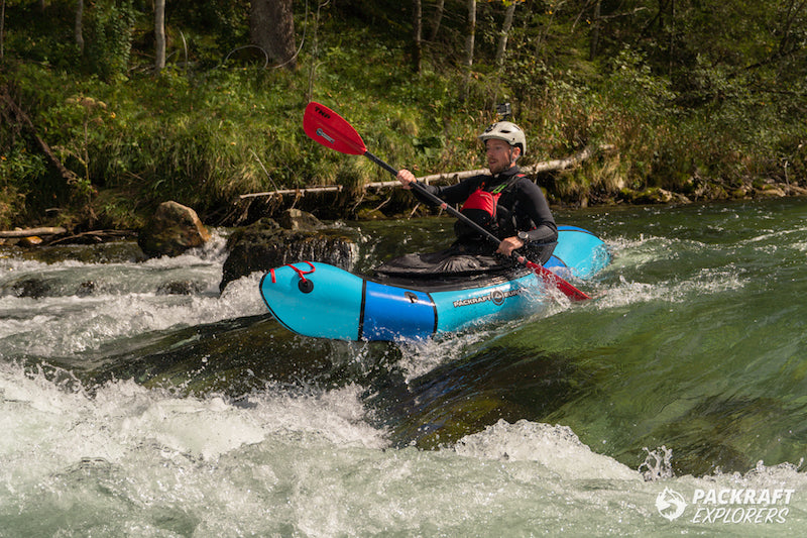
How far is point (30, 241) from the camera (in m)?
6.871
